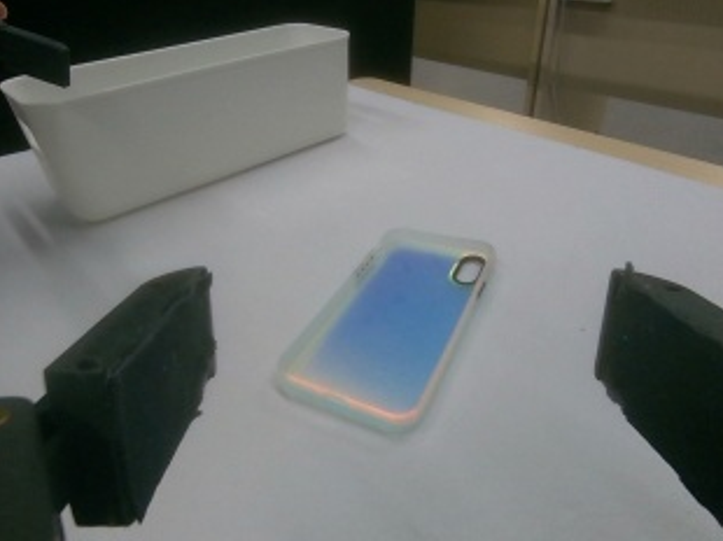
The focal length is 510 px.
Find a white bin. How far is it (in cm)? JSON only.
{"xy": [180, 110], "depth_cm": 38.3}
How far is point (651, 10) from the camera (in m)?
1.534
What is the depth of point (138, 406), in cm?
6.7
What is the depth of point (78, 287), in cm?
30.7
